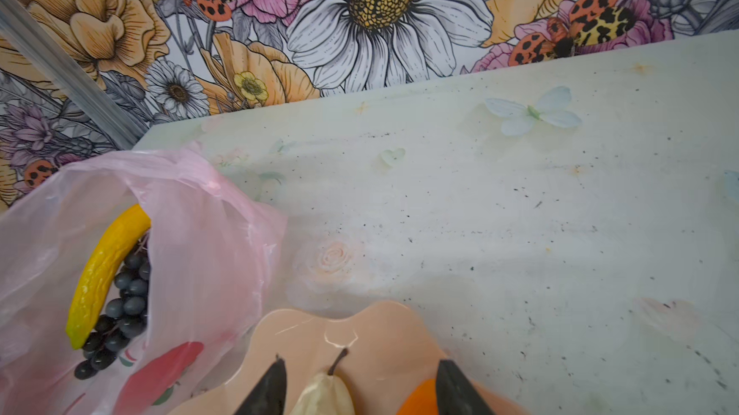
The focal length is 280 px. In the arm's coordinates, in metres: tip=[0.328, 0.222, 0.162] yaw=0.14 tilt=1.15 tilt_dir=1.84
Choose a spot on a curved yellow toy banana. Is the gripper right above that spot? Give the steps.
Curved yellow toy banana: at (117, 242)
Where the gripper would land: (402, 405)
Gap right in the picture ≈ -0.290 m
Gap up in the picture ≈ 0.140 m
Picture right, in the arm's axes = (cos(yaw), sin(yaw)) = (cos(0.14), sin(0.14)) = (0.990, 0.140)
Picture up, in the arm's axes = (-sin(yaw), cos(yaw)) = (-0.140, 0.990)
Move = gap right * picture right + gap up * picture up = -0.290 * (0.990, 0.140) + 0.140 * (-0.140, 0.990) = (-0.307, 0.098) m
Goal = tip + move = (0.328, 0.222) + (-0.307, 0.098) = (0.021, 0.320) m
Distance to move = sqrt((-0.307)^2 + 0.098^2) = 0.322 m
Lined up (within 0.02 m)? 0.322 >= 0.02, so no
